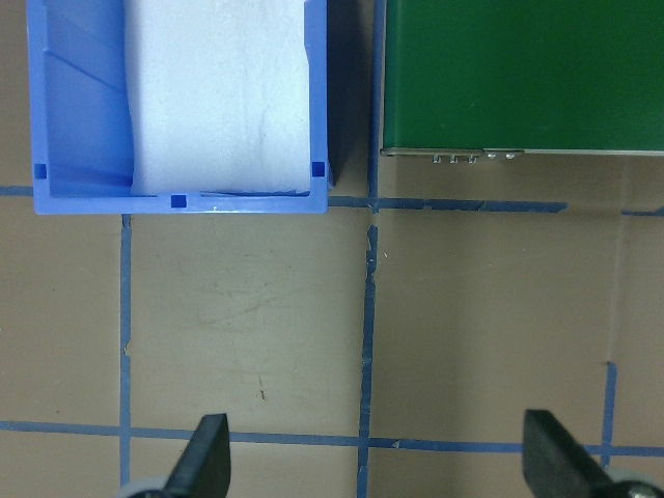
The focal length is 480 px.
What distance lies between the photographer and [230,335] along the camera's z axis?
47.3cm

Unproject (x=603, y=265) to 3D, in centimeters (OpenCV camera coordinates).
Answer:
(25.8, 1.4, 46.2)

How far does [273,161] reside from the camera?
0.43 m

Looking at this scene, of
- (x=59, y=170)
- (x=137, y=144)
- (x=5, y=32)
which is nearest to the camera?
(x=59, y=170)

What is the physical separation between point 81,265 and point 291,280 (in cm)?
20.6

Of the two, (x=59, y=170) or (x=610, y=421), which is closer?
(x=59, y=170)

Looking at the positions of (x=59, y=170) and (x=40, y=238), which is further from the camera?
(x=40, y=238)

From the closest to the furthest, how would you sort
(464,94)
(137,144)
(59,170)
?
(59,170) → (464,94) → (137,144)

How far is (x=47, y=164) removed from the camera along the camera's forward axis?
32.6 cm

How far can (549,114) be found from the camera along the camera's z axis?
0.38 meters

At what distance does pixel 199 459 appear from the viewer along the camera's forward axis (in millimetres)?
119

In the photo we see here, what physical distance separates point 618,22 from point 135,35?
15.77 inches

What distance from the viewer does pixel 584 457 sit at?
0.12 m

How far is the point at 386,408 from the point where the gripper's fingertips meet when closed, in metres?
0.33

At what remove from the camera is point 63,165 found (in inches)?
13.50

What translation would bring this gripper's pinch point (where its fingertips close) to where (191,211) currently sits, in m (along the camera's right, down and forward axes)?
(-0.108, -0.084, 0.162)

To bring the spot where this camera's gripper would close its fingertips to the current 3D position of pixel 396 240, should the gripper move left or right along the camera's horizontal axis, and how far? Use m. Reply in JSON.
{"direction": "right", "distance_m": 0.047}

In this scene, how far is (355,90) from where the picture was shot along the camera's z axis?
0.45m

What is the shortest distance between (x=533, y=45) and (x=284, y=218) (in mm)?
257

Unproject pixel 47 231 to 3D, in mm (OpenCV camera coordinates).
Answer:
(-280, -19, 468)

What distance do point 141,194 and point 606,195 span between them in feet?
1.42

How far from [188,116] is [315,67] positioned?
0.524ft

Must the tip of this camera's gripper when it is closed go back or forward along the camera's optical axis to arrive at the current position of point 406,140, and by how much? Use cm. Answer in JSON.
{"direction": "forward", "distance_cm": 22.2}

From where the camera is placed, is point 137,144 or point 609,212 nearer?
point 137,144

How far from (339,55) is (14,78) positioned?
313mm

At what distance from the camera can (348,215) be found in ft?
1.51

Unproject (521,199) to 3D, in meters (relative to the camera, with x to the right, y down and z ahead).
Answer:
(0.177, -0.049, 0.457)
